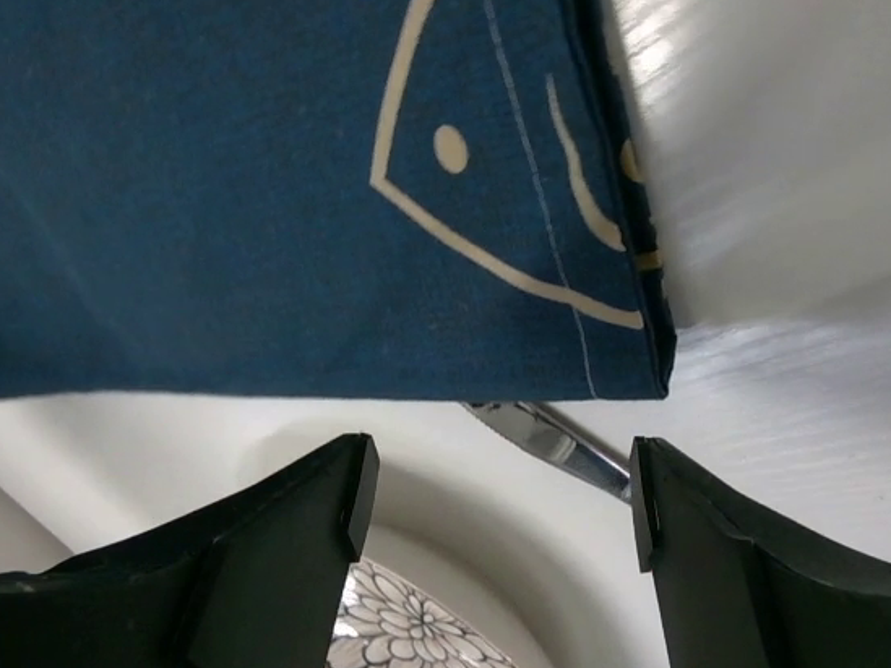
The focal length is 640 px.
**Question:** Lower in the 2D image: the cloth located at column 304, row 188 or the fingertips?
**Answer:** In the 2D image, the fingertips appear lower than the cloth located at column 304, row 188.

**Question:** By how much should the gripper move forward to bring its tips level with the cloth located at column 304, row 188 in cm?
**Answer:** 8.3 centimetres in the pointing direction.

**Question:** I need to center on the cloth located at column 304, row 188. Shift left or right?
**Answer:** Left for the cloth located at column 304, row 188.

